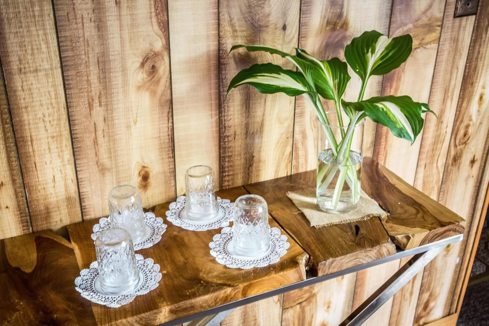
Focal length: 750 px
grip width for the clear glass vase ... 7.9 centimeters
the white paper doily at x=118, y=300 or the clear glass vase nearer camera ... the white paper doily
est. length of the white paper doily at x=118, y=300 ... 13.6 centimeters
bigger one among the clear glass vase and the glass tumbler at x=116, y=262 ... the clear glass vase
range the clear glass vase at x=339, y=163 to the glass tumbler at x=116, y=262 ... 43.9 centimeters
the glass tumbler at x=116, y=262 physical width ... 6.0 centimeters
